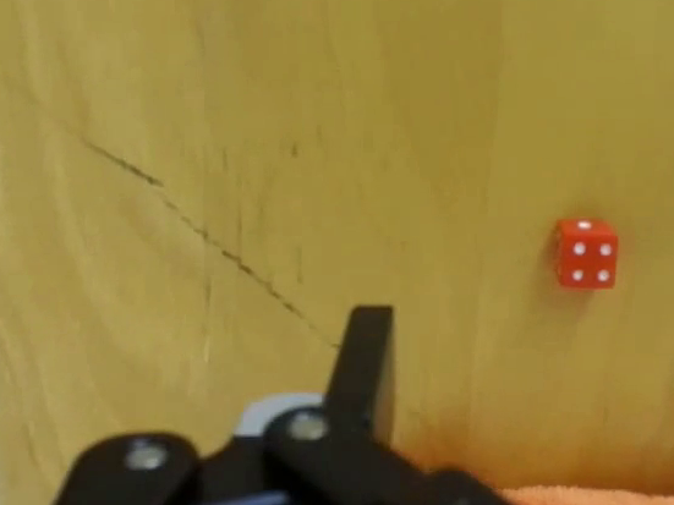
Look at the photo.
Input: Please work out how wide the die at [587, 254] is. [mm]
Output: 18 mm
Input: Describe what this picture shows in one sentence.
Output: A red die with white dots sits on a light wooden surface with a dark diagonal scratch, with black gripper parts and a bit of orange fabric at the bottom edge.
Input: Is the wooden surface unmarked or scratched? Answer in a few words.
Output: Scratched, with dark marks
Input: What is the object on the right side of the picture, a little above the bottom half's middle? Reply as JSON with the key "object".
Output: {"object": "die"}
